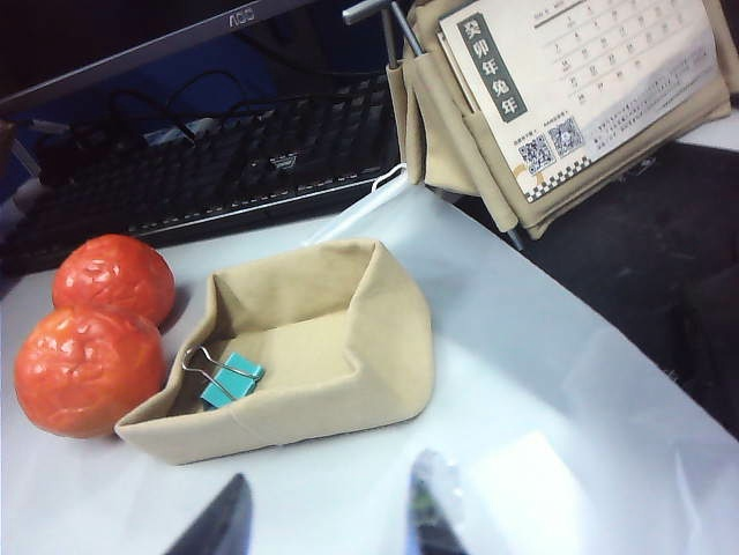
Q1. Give the pixel coordinates of any oranges.
A1. 91,370

